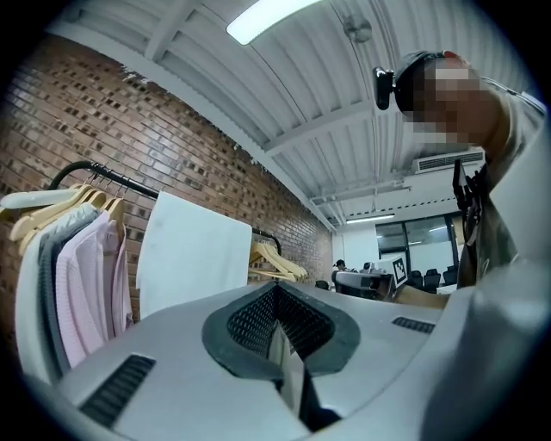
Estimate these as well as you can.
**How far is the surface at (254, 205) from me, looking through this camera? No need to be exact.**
1.27 m

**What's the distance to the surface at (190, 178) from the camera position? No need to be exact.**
0.78 m

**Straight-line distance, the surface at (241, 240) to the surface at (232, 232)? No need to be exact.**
0.06 m

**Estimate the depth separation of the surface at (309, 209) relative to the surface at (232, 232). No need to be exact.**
2.04 m

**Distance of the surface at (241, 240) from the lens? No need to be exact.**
0.56 m

